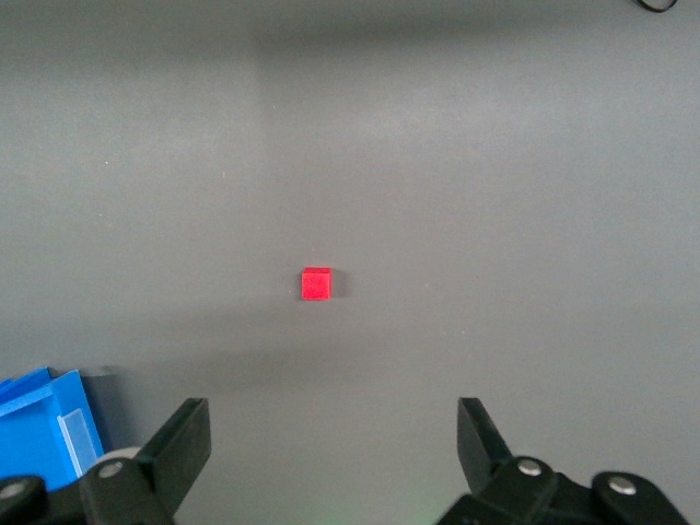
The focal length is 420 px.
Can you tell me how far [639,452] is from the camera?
638 millimetres

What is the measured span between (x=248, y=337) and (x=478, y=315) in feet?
1.071

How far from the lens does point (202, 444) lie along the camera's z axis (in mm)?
146

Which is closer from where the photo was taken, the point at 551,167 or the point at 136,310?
the point at 551,167

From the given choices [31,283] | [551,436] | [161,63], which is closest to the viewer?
[161,63]

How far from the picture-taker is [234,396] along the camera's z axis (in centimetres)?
62.0

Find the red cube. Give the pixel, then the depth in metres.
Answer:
(315, 284), 0.549 metres

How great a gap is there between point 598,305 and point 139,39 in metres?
0.705

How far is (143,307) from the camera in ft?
1.948

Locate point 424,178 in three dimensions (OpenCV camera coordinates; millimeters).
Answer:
(95, -113, 558)

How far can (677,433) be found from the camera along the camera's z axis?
0.632 m

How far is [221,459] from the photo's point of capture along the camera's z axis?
0.641m

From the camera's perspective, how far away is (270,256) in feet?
1.898

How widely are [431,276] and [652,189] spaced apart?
1.036 ft

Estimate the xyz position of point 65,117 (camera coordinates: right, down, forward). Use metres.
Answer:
(-0.373, -0.190, 0.543)

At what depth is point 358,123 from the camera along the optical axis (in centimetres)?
54.5

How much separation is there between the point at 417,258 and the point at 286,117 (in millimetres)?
254

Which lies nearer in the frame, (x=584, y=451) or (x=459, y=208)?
(x=459, y=208)
